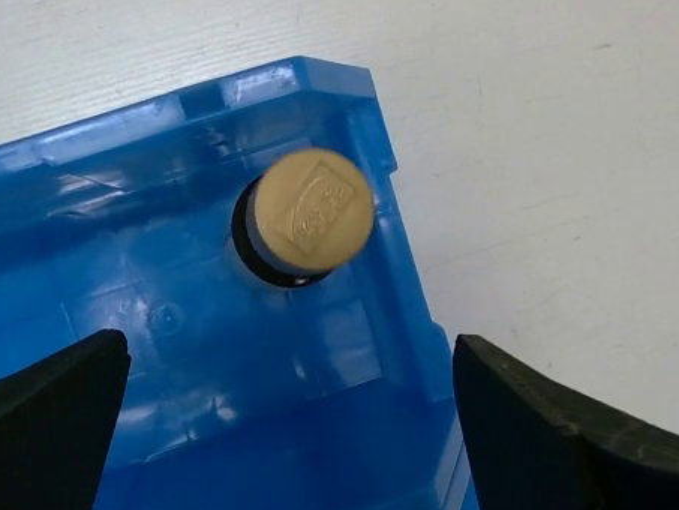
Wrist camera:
which is nearer, pixel (652, 281) or the blue bin at (65, 177)
Reply in plain English.

It looks like the blue bin at (65, 177) is nearer.

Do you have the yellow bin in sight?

no

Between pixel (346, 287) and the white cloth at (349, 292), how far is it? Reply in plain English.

There isn't a white cloth in this view.

